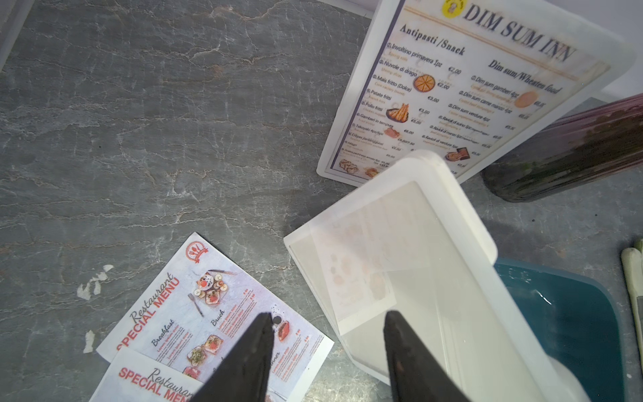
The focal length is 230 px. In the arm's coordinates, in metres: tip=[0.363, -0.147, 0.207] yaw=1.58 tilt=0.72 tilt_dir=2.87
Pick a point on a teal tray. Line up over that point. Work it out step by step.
Teal tray: pixel (566, 305)
Spot straight below the gripper: (288, 276)
Gap right in the picture ≈ 0.392 m
Gap up in the picture ≈ -0.045 m
Picture right, in the arm's axes = (cos(yaw), sin(yaw)) = (cos(1.58), sin(1.58)) = (-0.009, 1.000)
Picture up, in the arm's axes = (-sin(yaw), cos(yaw)) = (-1.000, -0.009)
Move = gap right × picture right + gap up × picture up = 0.392 × (-0.009, 1.000) + (-0.045) × (-1.000, -0.009) = (0.041, 0.392) m
New position = tip + move = (0.363, -0.147) + (0.041, 0.392) = (0.404, 0.245) m
Length of the move = √(0.041² + 0.392²) = 0.394 m
Lined up before moving (within 0.02 m)? 0.394 ≥ 0.02, so no
